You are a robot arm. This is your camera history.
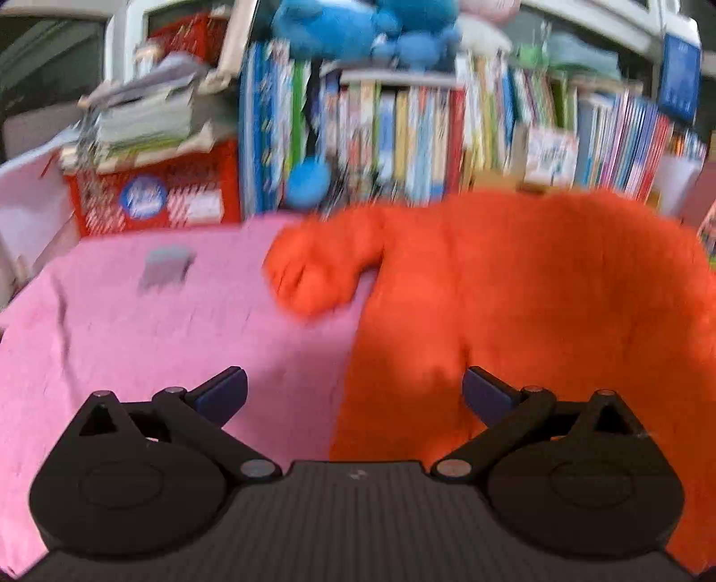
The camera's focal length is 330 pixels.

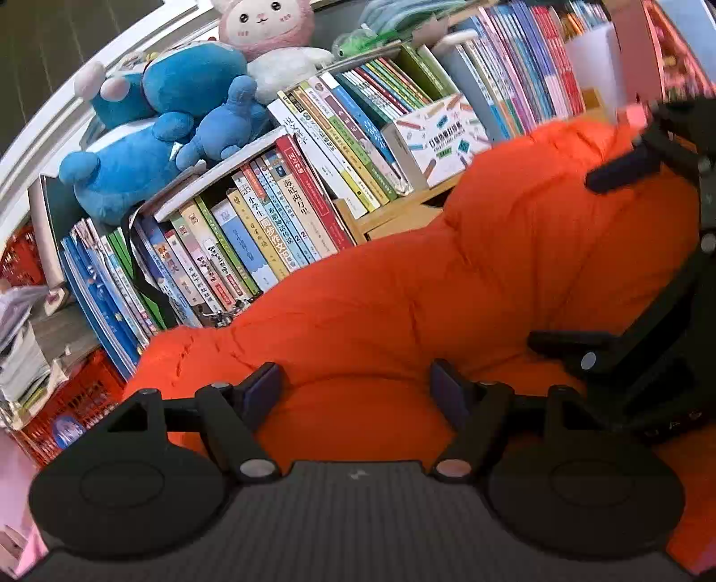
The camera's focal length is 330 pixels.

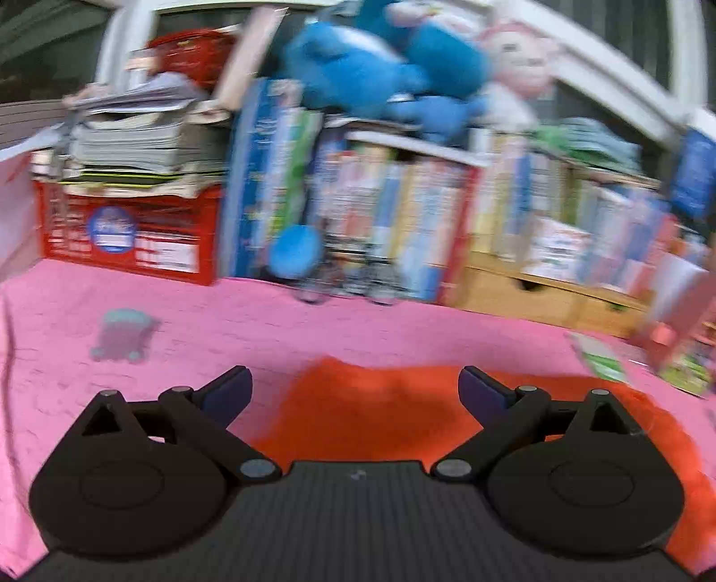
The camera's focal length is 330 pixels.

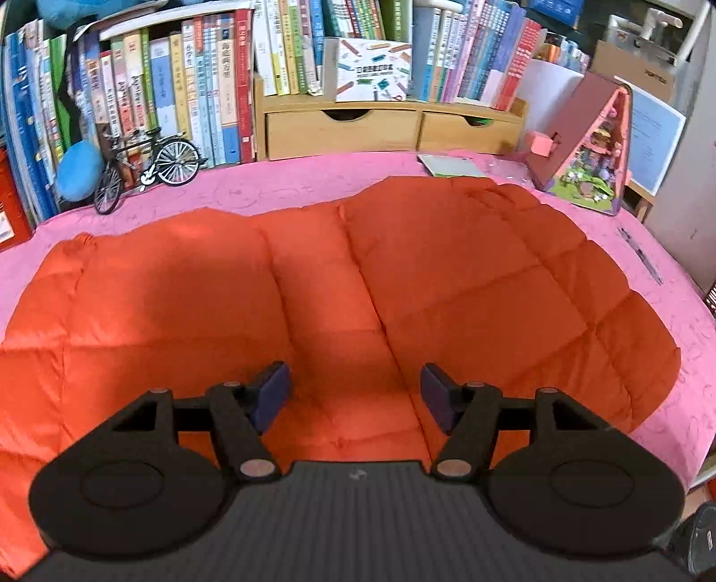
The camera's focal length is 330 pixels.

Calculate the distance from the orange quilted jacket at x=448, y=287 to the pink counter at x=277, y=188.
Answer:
about 272 mm
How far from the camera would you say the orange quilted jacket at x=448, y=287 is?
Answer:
about 196 mm
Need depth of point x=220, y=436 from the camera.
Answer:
about 67 mm
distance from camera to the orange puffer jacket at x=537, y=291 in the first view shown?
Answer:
about 267 mm
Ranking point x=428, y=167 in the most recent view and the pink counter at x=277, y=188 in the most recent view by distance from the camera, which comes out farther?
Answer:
point x=428, y=167 in the most recent view
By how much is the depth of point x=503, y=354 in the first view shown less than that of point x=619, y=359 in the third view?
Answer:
234 mm
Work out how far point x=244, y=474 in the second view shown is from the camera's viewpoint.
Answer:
about 57 mm
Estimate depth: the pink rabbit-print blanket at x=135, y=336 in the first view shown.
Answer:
about 285 mm
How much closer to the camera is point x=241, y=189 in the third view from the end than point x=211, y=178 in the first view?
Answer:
67 mm
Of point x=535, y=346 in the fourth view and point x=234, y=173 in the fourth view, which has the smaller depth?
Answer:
point x=535, y=346 in the fourth view
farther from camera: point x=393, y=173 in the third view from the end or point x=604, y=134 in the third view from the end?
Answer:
point x=393, y=173 in the third view from the end
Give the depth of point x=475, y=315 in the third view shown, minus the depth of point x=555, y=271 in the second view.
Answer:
379 mm
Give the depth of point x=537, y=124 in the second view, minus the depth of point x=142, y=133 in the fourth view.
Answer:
80 mm
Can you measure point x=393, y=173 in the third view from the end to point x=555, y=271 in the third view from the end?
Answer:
about 348 mm
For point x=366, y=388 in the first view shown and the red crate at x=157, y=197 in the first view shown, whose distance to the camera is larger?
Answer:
the red crate at x=157, y=197 in the first view shown
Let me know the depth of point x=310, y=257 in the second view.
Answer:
about 429 mm
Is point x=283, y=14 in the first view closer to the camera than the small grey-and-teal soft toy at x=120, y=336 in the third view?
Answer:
no
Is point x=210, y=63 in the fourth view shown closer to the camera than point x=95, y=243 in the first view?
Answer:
yes
